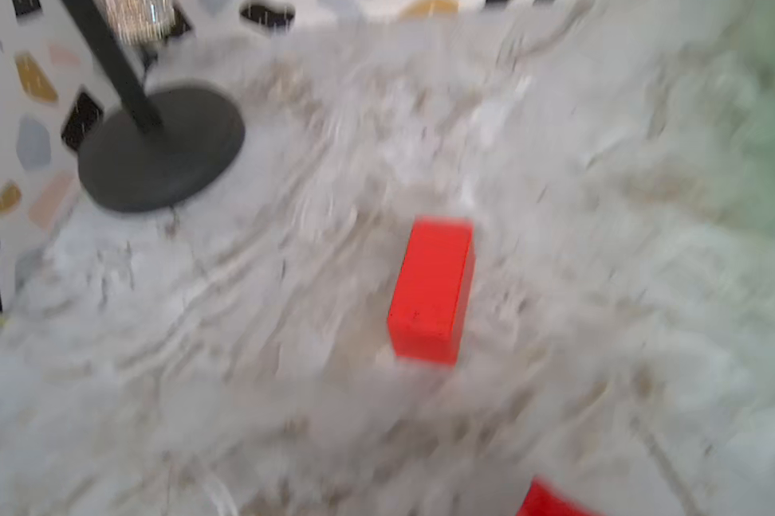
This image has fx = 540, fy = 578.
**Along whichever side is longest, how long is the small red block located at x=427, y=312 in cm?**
Around 5.8 cm

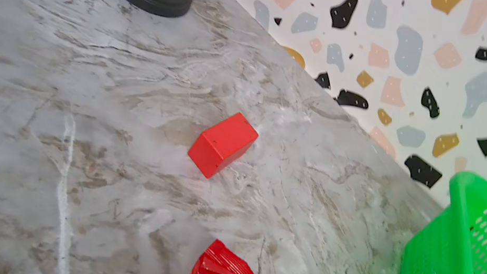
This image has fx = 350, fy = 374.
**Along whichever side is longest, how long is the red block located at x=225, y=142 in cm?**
Around 6.0 cm

